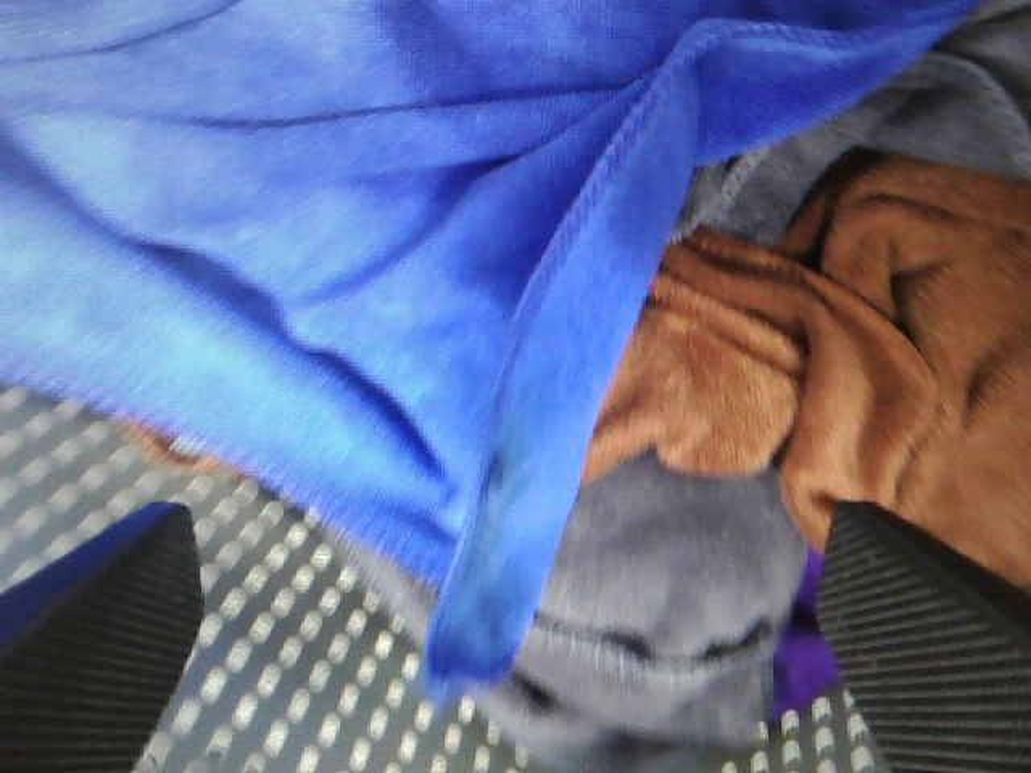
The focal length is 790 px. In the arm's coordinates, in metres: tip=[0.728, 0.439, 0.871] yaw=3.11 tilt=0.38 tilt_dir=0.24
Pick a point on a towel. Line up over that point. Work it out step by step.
Towel: at (321, 242)
Spot straight below the gripper: (629, 347)
Error right in the picture: about -0.069 m
Error up in the picture: about 0.022 m
Picture right, in the arm's axes = (cos(yaw), sin(yaw)) = (cos(3.11), sin(3.11)) = (-1.000, 0.032)
Picture up, in the arm's axes = (-sin(yaw), cos(yaw)) = (-0.032, -1.000)
Move = error right * picture right + error up * picture up = -0.069 * (-1.000, 0.032) + 0.022 * (-0.032, -1.000) = (0.068, -0.024) m
Target = tip + move = (0.728, 0.439) + (0.068, -0.024) = (0.796, 0.415) m
Length of the move = sqrt(0.068^2 + (-0.024)^2) = 0.072 m
Lined up already (within 0.02 m)? 0.072 >= 0.02, so no
